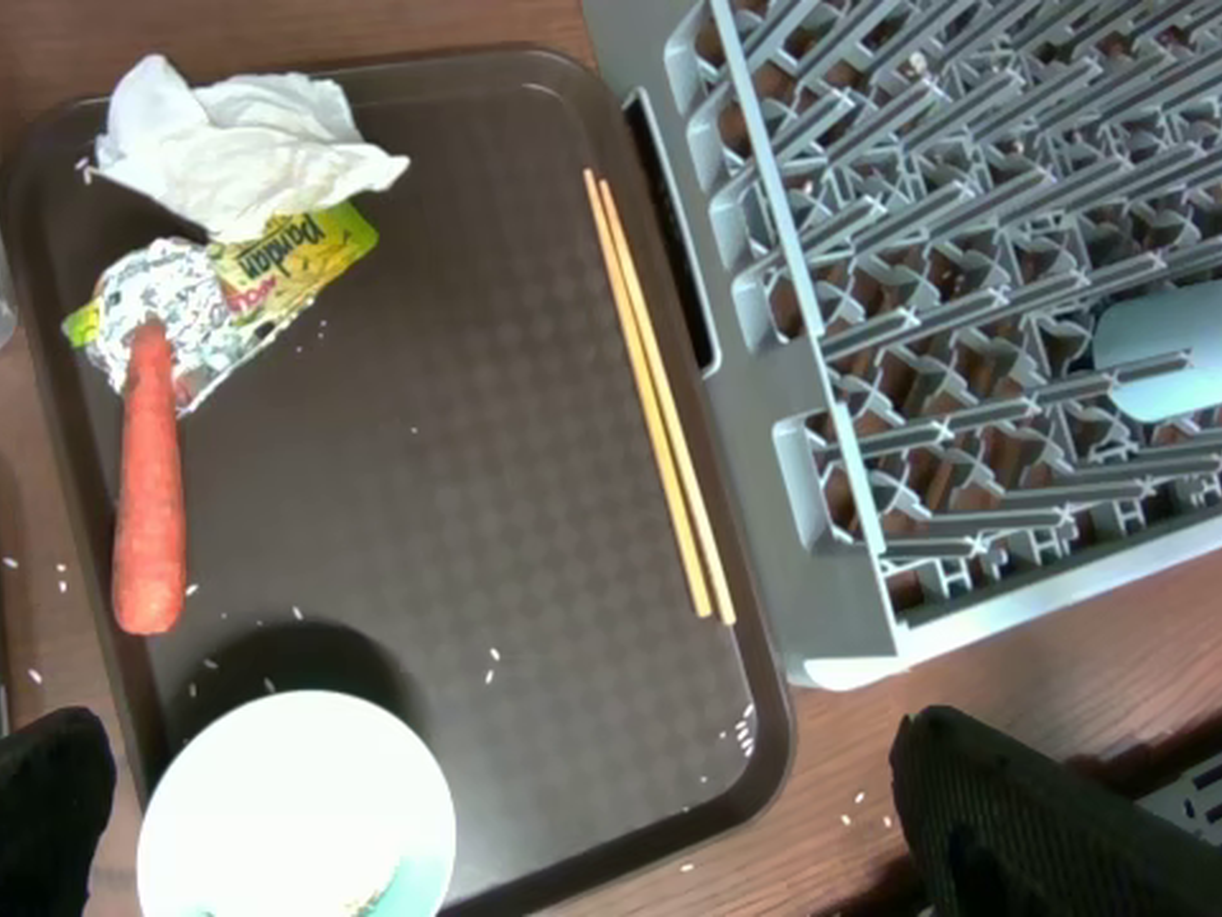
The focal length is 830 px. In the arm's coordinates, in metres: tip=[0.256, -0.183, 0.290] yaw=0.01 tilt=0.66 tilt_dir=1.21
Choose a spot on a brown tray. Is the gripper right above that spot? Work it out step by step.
Brown tray: pixel (426, 497)
Going straight down, the gripper lands at: (327, 628)
Gap right in the image ≈ 0.044 m
Gap up in the image ≈ 0.061 m
Image right, in the arm's axes = (cos(yaw), sin(yaw)) = (cos(0.01), sin(0.01)) = (1.000, 0.010)
Image up, in the arm's axes = (-sin(yaw), cos(yaw)) = (-0.010, 1.000)
Move = gap right · image right + gap up · image up = 0.044 · (1.000, 0.010) + 0.061 · (-0.010, 1.000) = (0.043, 0.061) m
Goal = tip + move = (0.256, -0.183) + (0.043, 0.061) = (0.299, -0.122) m
Length of the move = √(0.043² + 0.061²) = 0.075 m
Lined up (within 0.02 m)? 0.075 ≥ 0.02, so no
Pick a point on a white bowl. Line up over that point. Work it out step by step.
White bowl: pixel (301, 816)
Going straight down, the gripper lands at: (327, 628)
Gap right in the image ≈ -0.008 m
Gap up in the image ≈ -0.078 m
Image right, in the arm's axes = (cos(yaw), sin(yaw)) = (cos(0.01), sin(0.01)) = (1.000, 0.010)
Image up, in the arm's axes = (-sin(yaw), cos(yaw)) = (-0.010, 1.000)
Move = gap right · image right + gap up · image up = -0.008 · (1.000, 0.010) + (-0.078) · (-0.010, 1.000) = (-0.007, -0.078) m
Goal = tip + move = (0.256, -0.183) + (-0.007, -0.078) = (0.249, -0.261) m
Length of the move = √((-0.007)² + (-0.078)²) = 0.078 m
Lined up before moving (within 0.02 m)? 0.078 ≥ 0.02, so no
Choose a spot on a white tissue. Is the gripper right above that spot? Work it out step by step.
White tissue: pixel (243, 151)
Going straight down, the gripper lands at: (327, 628)
Gap right in the image ≈ -0.048 m
Gap up in the image ≈ 0.210 m
Image right, in the arm's axes = (cos(yaw), sin(yaw)) = (cos(0.01), sin(0.01)) = (1.000, 0.010)
Image up, in the arm's axes = (-sin(yaw), cos(yaw)) = (-0.010, 1.000)
Move = gap right · image right + gap up · image up = -0.048 · (1.000, 0.010) + 0.210 · (-0.010, 1.000) = (-0.050, 0.210) m
Goal = tip + move = (0.256, -0.183) + (-0.050, 0.210) = (0.206, 0.027) m
Length of the move = √((-0.050)² + 0.210²) = 0.216 m
Lined up (within 0.02 m)? 0.216 ≥ 0.02, so no
